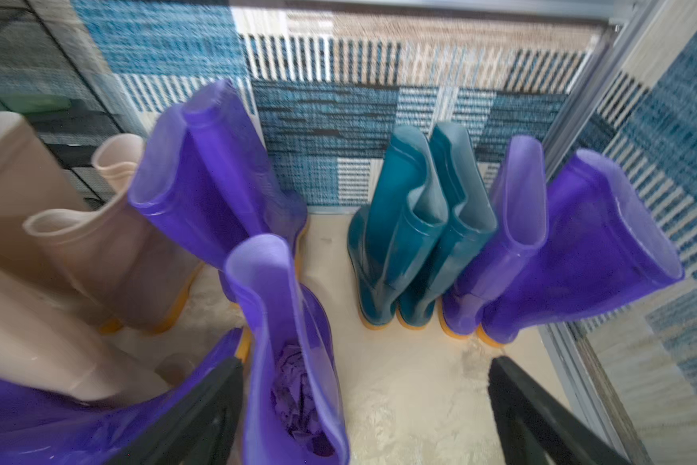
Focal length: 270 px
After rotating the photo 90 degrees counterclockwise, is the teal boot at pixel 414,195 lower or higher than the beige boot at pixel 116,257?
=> higher
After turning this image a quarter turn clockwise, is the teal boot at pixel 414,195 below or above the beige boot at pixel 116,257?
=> below
